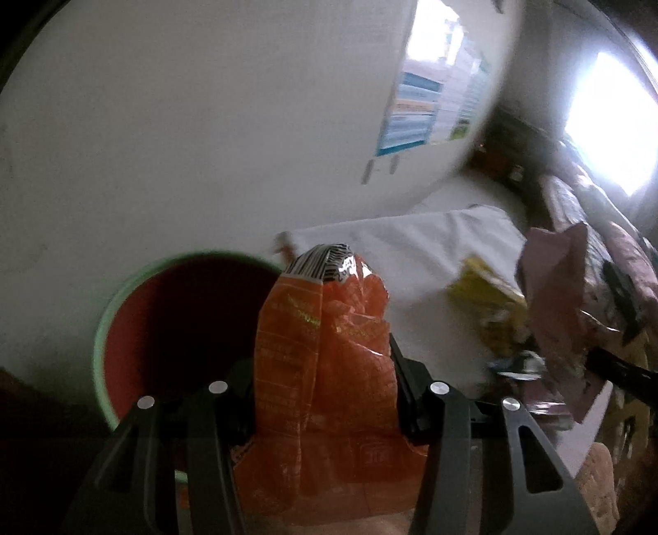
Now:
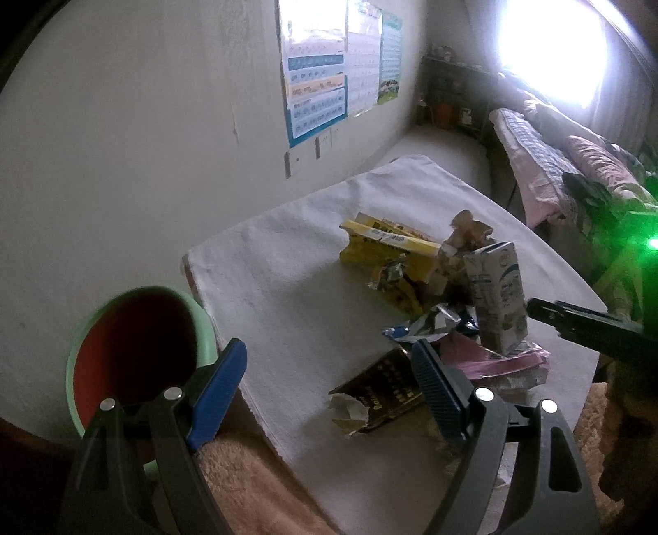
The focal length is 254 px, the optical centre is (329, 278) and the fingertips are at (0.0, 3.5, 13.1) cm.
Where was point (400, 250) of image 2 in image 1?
[509, 298]
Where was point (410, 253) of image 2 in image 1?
[516, 303]
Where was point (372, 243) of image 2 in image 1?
[483, 285]
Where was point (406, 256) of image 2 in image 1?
[513, 305]
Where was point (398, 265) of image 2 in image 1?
[504, 310]
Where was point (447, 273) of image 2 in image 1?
[529, 326]
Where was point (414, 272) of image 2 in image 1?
[513, 319]
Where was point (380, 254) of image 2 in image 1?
[486, 296]
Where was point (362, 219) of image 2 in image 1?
[475, 259]
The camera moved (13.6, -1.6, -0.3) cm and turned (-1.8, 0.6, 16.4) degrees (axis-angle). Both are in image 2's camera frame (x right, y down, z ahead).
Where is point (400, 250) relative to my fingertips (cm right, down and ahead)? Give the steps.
Same point in image 1: (509, 298)
Lens distortion: too large to triangulate
Depth ≈ 25.6 cm
Right of the camera ≈ 7.4 cm
Down from the camera ≈ -3.0 cm
Offset = (right, down, depth) − fingertips = (7.4, -3.0, 25.6) − (0.0, 3.5, 13.1) = (7.4, -6.5, 12.5) cm
Would the fingertips close on that exact spot? no
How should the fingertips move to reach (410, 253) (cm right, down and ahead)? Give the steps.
Same point in image 1: (516, 303)
Lens distortion: too large to triangulate
Depth ≈ 25.2 cm
Right of the camera ≈ 8.3 cm
Down from the camera ≈ -2.6 cm
Offset = (right, down, depth) − fingertips = (8.3, -2.6, 25.2) − (0.0, 3.5, 13.1) = (8.3, -6.1, 12.1) cm
Would the fingertips close on that exact spot? no
